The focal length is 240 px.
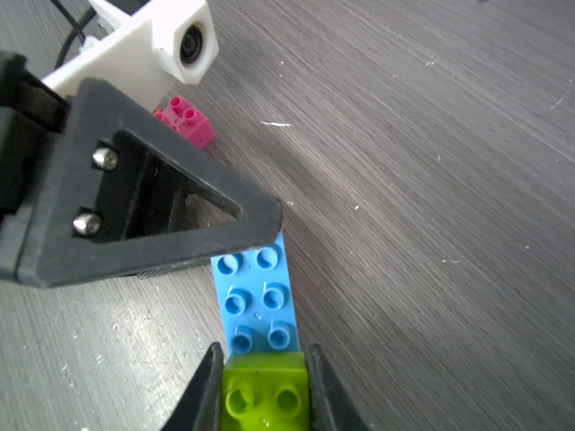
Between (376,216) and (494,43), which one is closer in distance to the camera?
(376,216)

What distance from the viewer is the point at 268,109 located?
0.609 ft

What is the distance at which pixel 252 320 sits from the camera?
10.4 centimetres

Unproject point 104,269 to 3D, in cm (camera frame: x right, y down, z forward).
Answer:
(-6.1, 1.7, 7.6)

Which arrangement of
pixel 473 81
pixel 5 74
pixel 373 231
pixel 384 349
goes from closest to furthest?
pixel 5 74, pixel 384 349, pixel 373 231, pixel 473 81

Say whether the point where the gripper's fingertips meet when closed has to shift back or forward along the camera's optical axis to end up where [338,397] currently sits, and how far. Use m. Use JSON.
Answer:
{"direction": "back", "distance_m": 0.031}

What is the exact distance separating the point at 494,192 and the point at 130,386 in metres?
0.24

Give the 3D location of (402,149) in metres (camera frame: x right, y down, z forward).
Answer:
(0.076, -0.041, 0.167)

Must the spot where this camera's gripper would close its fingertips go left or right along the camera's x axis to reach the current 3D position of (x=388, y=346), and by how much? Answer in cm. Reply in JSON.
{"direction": "right", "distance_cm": 5.8}

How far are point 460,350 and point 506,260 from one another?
5.4cm

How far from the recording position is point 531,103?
0.17 metres

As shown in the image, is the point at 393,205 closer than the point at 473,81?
Yes

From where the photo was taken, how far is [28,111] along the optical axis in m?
0.07

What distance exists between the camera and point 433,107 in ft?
0.57

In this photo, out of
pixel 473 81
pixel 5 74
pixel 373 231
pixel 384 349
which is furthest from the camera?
pixel 473 81

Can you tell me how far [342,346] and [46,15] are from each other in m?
0.41

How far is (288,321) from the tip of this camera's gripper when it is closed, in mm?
14

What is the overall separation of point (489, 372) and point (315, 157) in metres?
0.14

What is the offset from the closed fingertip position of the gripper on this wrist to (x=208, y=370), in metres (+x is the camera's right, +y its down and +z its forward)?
(-0.021, -0.003, -0.016)

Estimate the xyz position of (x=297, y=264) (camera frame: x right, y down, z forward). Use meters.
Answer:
(0.005, 0.028, 0.147)

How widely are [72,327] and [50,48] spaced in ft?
0.86

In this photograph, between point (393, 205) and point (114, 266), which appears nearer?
point (114, 266)

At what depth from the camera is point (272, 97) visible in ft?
0.62

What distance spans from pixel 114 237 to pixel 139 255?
1.5 cm

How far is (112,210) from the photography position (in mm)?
84

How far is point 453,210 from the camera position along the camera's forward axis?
0.15m

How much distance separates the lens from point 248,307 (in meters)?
0.10
